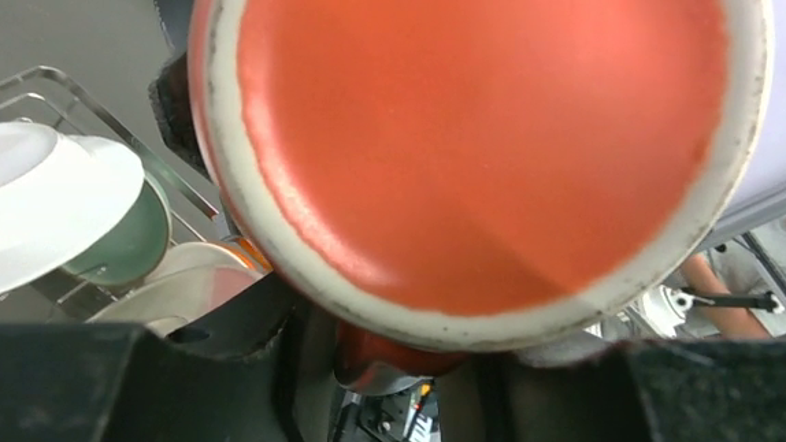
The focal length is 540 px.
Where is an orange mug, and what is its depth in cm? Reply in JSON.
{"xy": [479, 55], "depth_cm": 5.3}
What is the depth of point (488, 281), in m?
0.059
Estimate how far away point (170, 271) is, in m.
0.465
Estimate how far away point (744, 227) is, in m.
0.812
